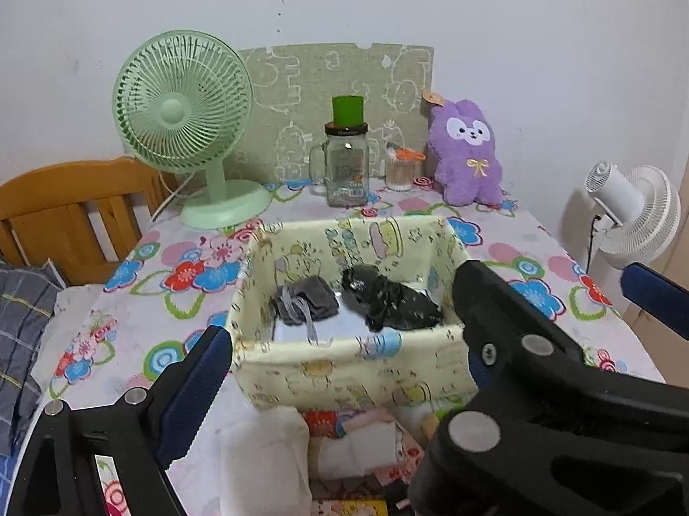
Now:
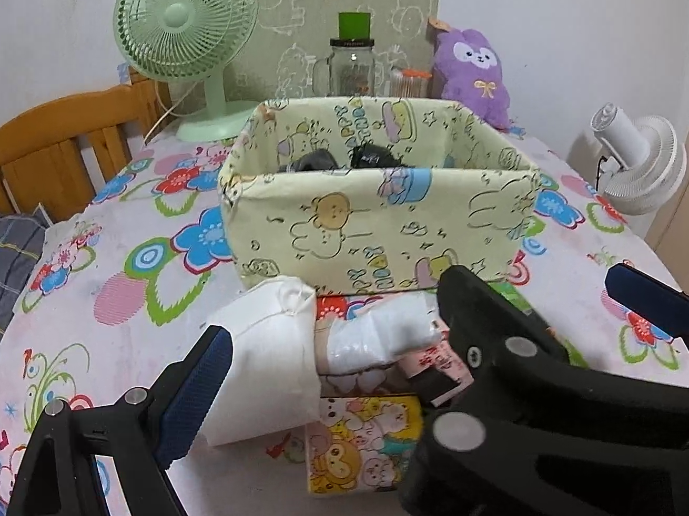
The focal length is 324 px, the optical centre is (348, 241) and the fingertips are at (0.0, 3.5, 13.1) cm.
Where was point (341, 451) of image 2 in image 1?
out of view
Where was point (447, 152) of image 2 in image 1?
[432, 265]
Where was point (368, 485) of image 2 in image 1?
out of view
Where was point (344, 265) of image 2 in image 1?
[332, 396]
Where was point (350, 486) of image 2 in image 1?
out of view
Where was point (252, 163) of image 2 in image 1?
[251, 304]
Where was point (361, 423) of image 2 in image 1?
out of view
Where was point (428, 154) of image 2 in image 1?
[414, 266]
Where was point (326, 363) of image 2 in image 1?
[317, 472]
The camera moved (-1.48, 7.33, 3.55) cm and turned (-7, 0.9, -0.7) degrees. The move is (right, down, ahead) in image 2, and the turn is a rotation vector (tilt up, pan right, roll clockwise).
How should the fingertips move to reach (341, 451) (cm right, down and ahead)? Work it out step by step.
Same point in image 1: out of view, so can't triangulate
Depth by eye ≈ 12.3 cm
Right of the camera ≈ -0.3 cm
Down from the camera ≈ 9.4 cm
From the fingertips = (right, down, depth) − fingertips = (-0.3, 9.4, 12.3) − (0.0, 3.5, 13.1) = (-0.3, 5.9, -0.8) cm
Between the fingers? no
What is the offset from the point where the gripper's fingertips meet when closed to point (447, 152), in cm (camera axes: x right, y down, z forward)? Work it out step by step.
Same point in image 1: (432, 265)
Lens distortion: too large to triangulate
Depth by eye ≈ 30.6 cm
Right of the camera ≈ 10.0 cm
Down from the camera ≈ -8.9 cm
From the fingertips = (right, down, depth) − fingertips = (10.0, -8.9, 30.6) − (0.0, 3.5, 13.1) = (10.0, -12.4, 17.5) cm
Between the fingers? no
